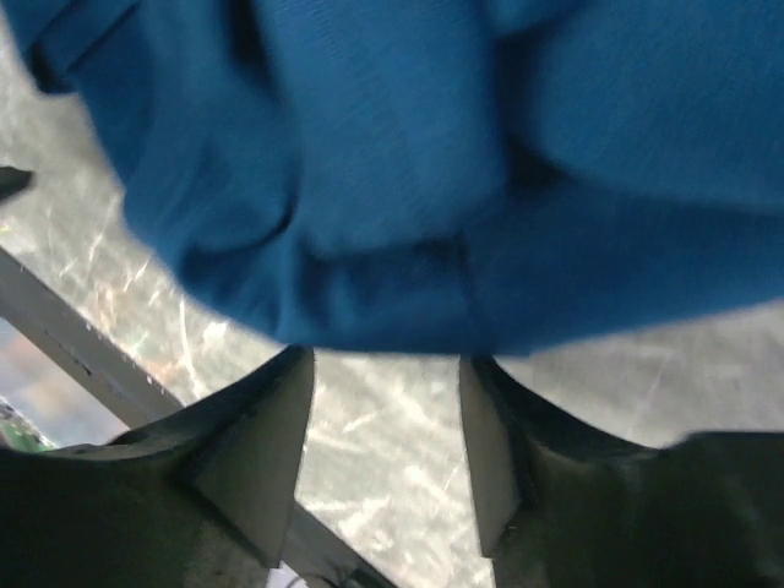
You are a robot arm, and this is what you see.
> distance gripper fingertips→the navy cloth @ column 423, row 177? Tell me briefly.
The fingertips are 72 millimeters from the navy cloth @ column 423, row 177.
